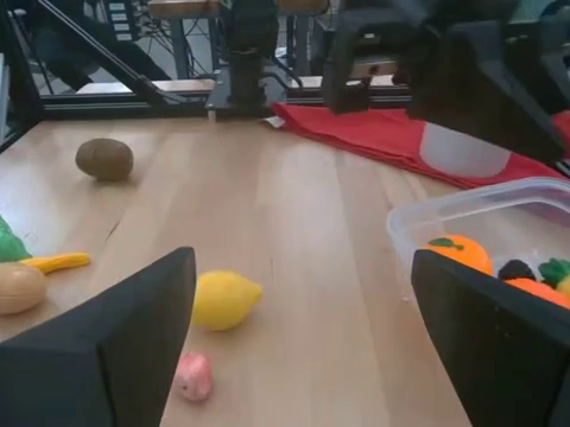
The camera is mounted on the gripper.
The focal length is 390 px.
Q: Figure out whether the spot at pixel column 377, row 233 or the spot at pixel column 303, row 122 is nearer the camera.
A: Closer: the spot at pixel column 377, row 233
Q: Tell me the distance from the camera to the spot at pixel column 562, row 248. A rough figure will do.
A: The spot at pixel column 562, row 248 sits about 36 cm away.
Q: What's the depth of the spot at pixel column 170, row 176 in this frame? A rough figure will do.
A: 47 cm.
